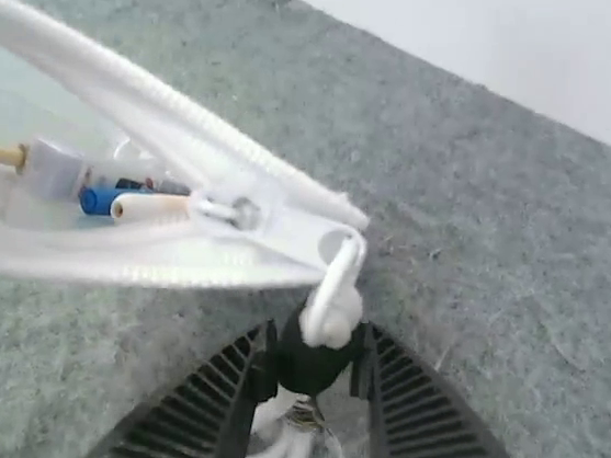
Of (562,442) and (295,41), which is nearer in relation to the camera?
(562,442)

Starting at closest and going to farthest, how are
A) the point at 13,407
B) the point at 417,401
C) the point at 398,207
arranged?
the point at 417,401
the point at 13,407
the point at 398,207

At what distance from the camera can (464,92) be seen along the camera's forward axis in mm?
357

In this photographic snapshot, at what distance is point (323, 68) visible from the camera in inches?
14.40

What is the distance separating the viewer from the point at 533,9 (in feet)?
0.996

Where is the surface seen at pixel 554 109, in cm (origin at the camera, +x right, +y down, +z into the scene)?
(16.1, -7.8, 32.6)

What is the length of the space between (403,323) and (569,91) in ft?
0.624

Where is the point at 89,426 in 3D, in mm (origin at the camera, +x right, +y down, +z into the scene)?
(-92, 85, 212)

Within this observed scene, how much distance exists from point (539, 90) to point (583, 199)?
7.8 cm

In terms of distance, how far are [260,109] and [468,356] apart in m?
0.205

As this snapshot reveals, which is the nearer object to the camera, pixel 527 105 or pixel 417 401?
pixel 417 401

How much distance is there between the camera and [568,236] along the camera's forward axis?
0.285 m

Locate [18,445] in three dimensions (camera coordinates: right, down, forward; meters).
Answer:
(-0.120, 0.091, 0.207)

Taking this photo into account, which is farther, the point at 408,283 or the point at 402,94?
the point at 402,94

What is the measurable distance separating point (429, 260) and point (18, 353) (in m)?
0.208

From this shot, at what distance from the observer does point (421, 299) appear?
0.838 feet

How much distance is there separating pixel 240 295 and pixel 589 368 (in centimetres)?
17.1

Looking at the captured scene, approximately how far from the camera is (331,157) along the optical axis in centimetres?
31.4

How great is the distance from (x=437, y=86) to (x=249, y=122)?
139mm

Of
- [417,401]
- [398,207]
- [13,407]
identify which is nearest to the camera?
[417,401]

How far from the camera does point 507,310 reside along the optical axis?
0.254 meters

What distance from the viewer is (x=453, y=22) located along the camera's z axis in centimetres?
33.9

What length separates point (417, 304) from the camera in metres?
0.254
